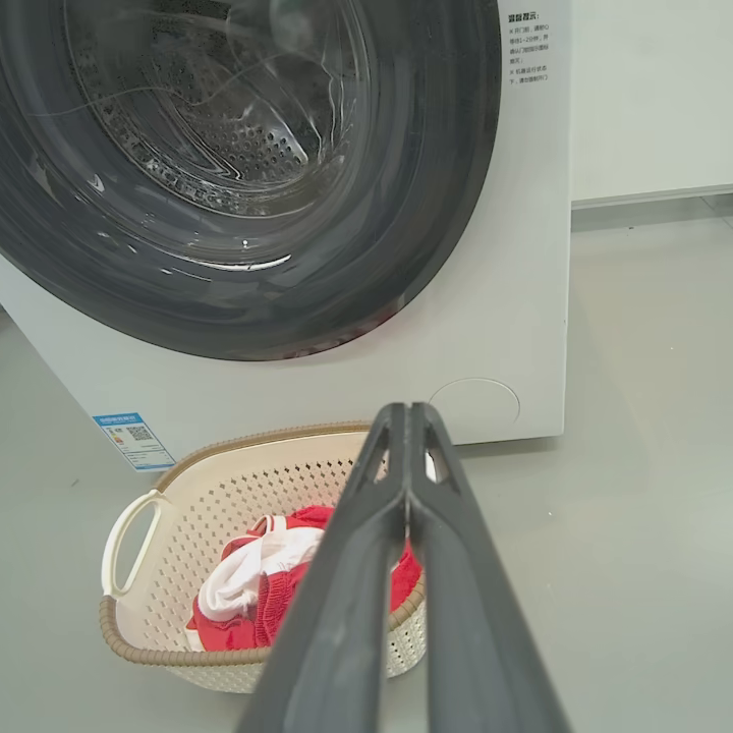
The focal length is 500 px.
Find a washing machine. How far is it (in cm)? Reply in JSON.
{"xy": [243, 181], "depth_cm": 48.6}
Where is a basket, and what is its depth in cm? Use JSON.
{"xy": [266, 474], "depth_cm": 56.6}
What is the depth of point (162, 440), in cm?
64.4
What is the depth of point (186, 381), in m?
0.579
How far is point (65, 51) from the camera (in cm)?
40.6
